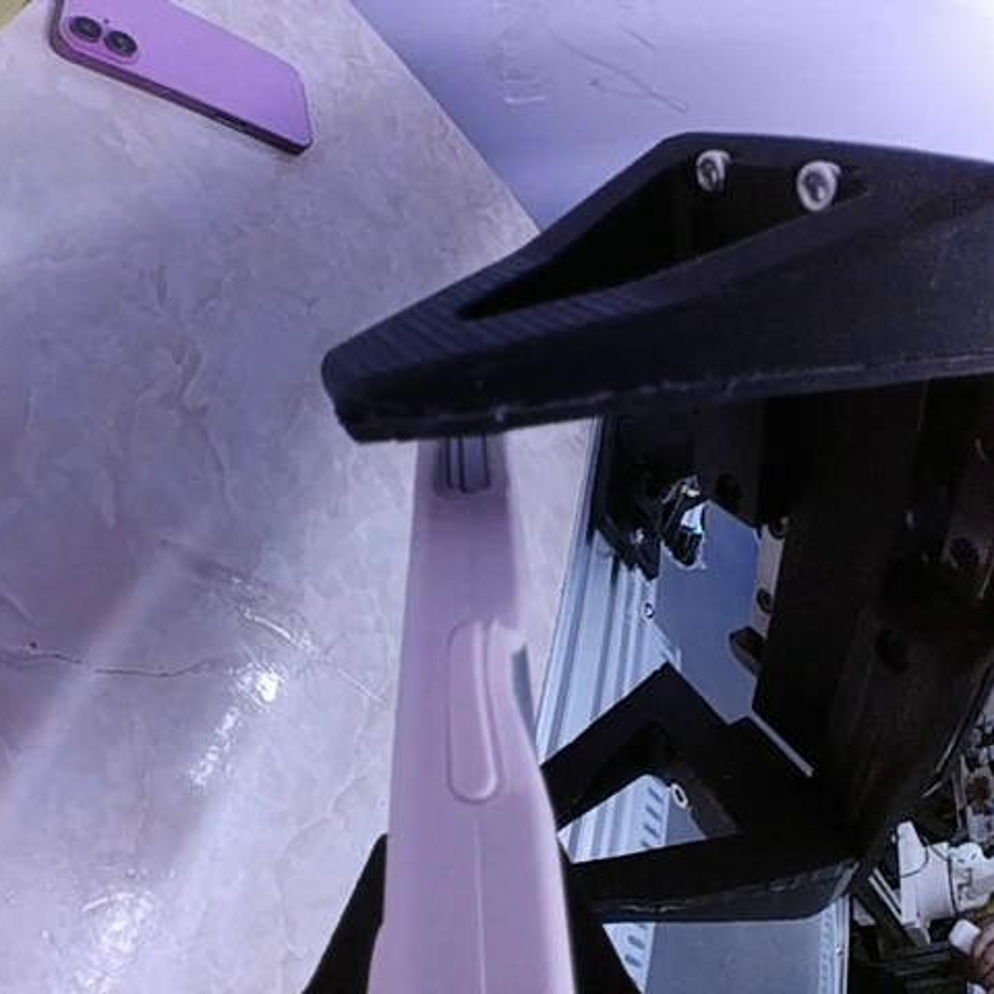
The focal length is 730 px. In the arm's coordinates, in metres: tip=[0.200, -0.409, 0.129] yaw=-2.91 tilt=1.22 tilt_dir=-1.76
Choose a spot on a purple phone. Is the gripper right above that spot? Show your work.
Purple phone: at (143, 42)
Spot straight below the gripper: (121, 863)
Error right in the picture ≈ -0.089 m (as if seen from straight overhead; perspective puts the point's pixel right of the landing spot)
Error up in the picture ≈ 0.311 m
Picture right, in the arm's axes = (cos(yaw), sin(yaw)) = (cos(-2.91), sin(-2.91)) = (-0.973, -0.230)
Picture up, in the arm's axes = (-sin(yaw), cos(yaw)) = (0.230, -0.973)
Move = error right × picture right + error up × picture up = -0.089 × (-0.973, -0.230) + 0.311 × (0.230, -0.973) = (0.158, -0.282) m
Goal = tip + move = (0.200, -0.409) + (0.158, -0.282) = (0.358, -0.691) m
Distance to move = √(0.158² + (-0.282)²) = 0.323 m
Lined up (within 0.02 m)? 0.323 ≥ 0.02, so no
